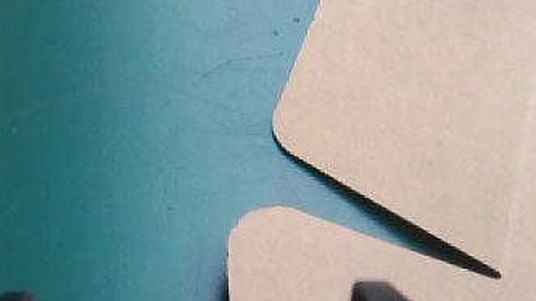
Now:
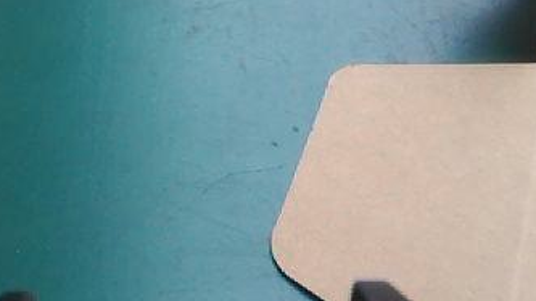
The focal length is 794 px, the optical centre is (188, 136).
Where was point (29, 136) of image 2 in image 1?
[26, 27]
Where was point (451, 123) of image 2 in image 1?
[455, 10]
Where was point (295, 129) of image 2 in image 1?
[296, 19]
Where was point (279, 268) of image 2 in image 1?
[280, 145]
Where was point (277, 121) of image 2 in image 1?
[277, 12]
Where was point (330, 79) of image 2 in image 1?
out of view
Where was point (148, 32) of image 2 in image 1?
out of view
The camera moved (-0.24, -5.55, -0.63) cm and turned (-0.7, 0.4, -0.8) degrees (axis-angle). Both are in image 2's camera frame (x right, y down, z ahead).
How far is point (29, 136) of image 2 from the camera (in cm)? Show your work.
Match in image 1: (26, 27)
Lens distortion: small
Without the rotation = (26, 27) rotated by (0.7, -0.4, 0.8) degrees = (22, 15)
Shift in y = 15 - 136 = -121 px
Pixels from centre = 15 - 136 = -121 px
Depth = (focal length * move down - pixels from centre * move ahead) / shift = (794 * (-5.55) - (-121) * (-0.63)) / (-121) = (-4406.7 - 76.23) / (-121) = -4482.93 / (-121) = 37.0 cm
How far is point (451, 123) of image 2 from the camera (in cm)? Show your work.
Match in image 1: (455, 10)
Lens distortion: small
Without the rotation = (455, 10) rotated by (0.7, -0.4, 0.8) degrees = (451, 4)
Shift in y = 4 - 123 = -119 px
Pixels from centre = 4 - 136 = -132 px
Depth = (focal length * move down - pixels from centre * move ahead) / shift = (794 * (-5.55) - (-132) * (-0.63)) / (-119) = (-4406.7 - 83.16) / (-119) = -4489.86 / (-119) = 37.7 cm
